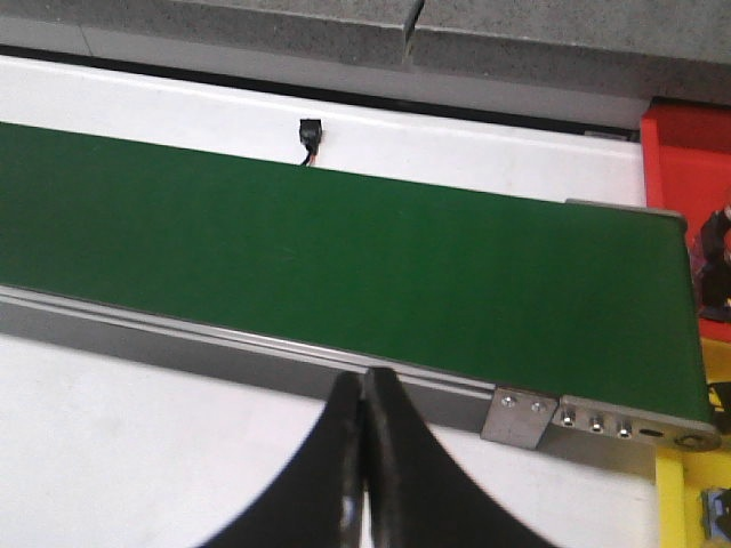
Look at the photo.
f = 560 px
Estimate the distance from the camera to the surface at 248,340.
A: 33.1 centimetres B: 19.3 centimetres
A: 33.1 centimetres

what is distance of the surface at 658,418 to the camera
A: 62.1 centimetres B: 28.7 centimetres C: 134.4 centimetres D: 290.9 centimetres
B: 28.7 centimetres

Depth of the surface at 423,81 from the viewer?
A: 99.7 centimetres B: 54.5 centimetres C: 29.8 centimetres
B: 54.5 centimetres

